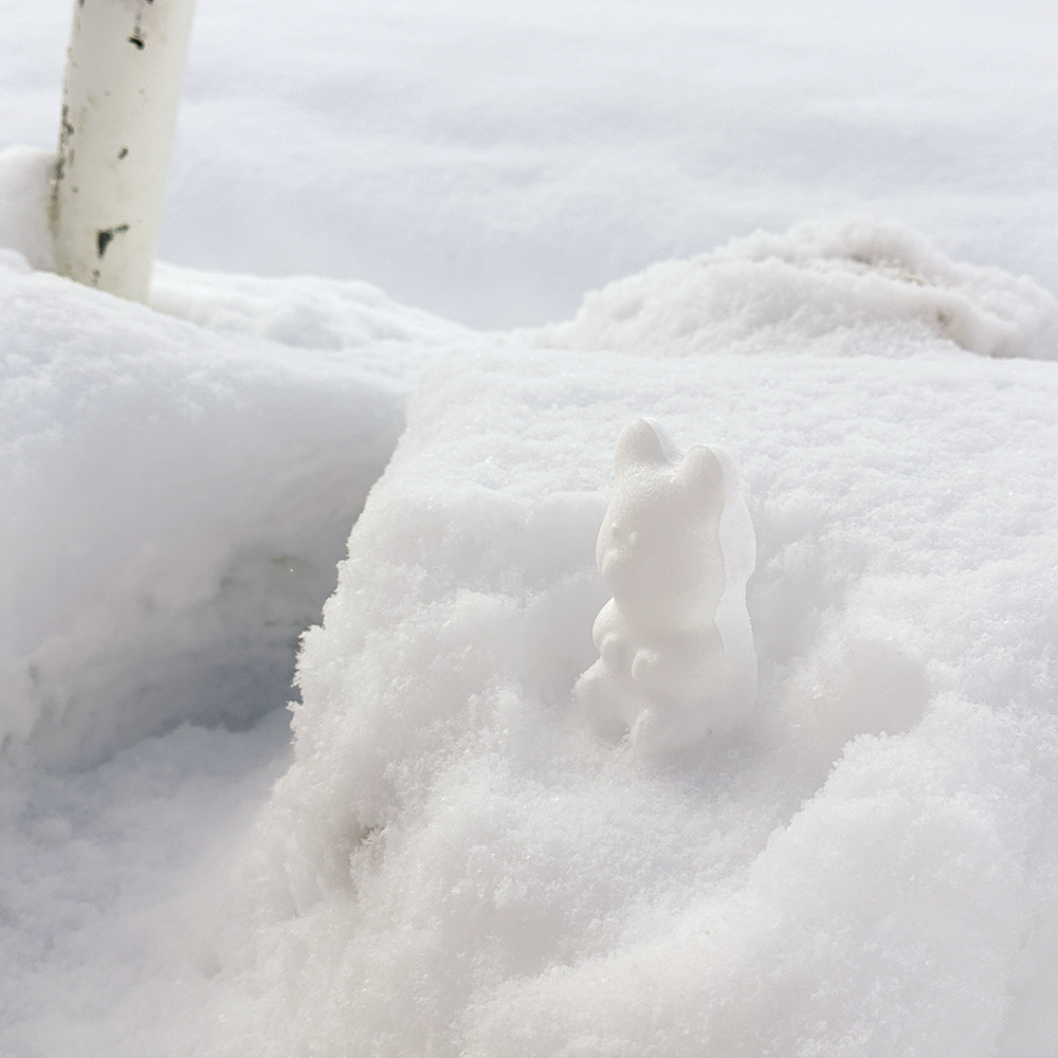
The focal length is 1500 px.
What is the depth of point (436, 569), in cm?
50.9
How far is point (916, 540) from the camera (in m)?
0.497
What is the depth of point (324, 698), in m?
0.518
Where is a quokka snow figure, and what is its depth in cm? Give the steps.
Pixel: (672, 597)
Opposite edges: (659, 425), (669, 752)
Span in the image = sqrt((669 - 659)^2 + (752 - 425)^2) = 327 px
Physical span: about 10.0 cm
Depth = focal length * physical span / span in the image = 1500 * 10.0 / 327 = 45.9 cm
